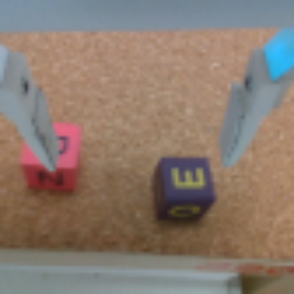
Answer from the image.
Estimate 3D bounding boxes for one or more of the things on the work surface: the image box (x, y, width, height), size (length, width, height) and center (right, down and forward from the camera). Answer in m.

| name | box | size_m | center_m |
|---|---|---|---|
| purple letter cube | [154, 158, 63, 62] | [0.037, 0.034, 0.035] | [0.024, 0.031, 0.260] |

